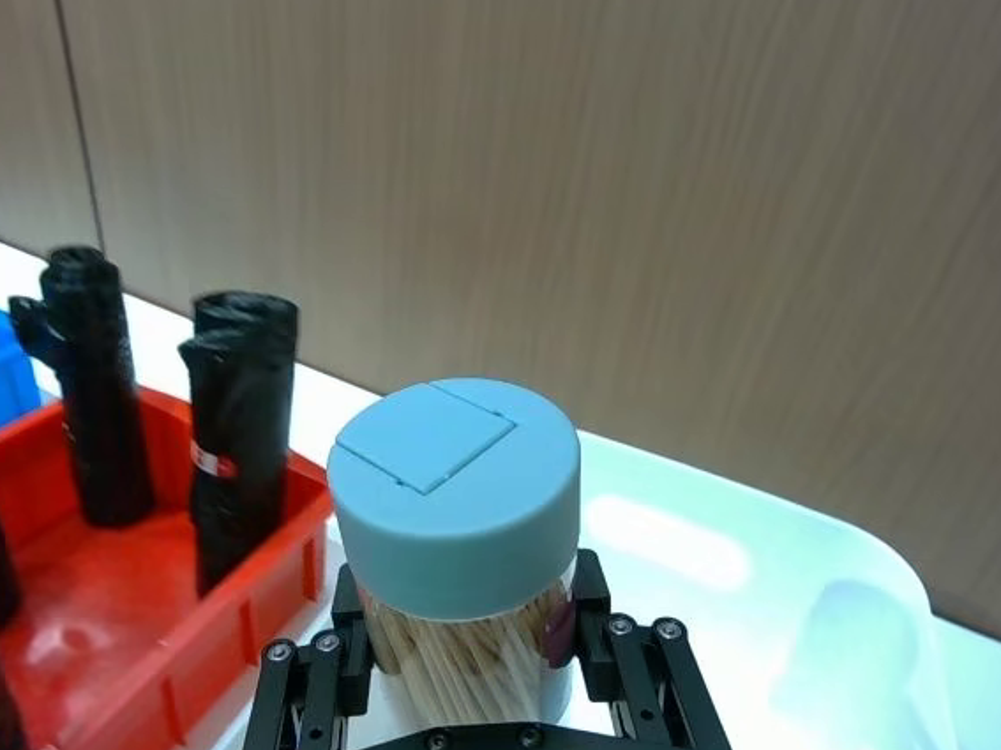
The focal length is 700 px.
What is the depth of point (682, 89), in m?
0.350
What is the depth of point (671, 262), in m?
0.397
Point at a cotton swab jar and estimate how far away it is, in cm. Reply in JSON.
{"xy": [454, 473], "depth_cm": 11.9}
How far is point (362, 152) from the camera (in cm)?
46.5
